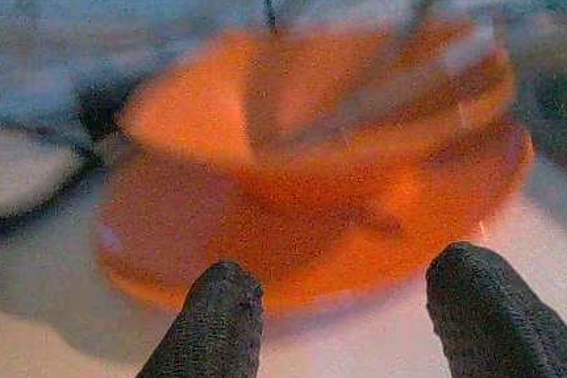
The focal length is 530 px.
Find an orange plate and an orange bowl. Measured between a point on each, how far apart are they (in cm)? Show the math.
Orange plate: pixel (337, 248), depth ≈ 25.0 cm
Orange bowl: pixel (253, 86), depth ≈ 32.6 cm
Gap in the image plane ≈ 11.0 cm
Depth gap = 32.6 - 25.0 = 7.6 cm
Total distance = √(gap in the image plane² + depth gap²) = √(11.0² + 7.6²) = 13.4 cm
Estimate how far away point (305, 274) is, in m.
0.238
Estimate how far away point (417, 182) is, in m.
0.281
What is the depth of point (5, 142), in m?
0.409
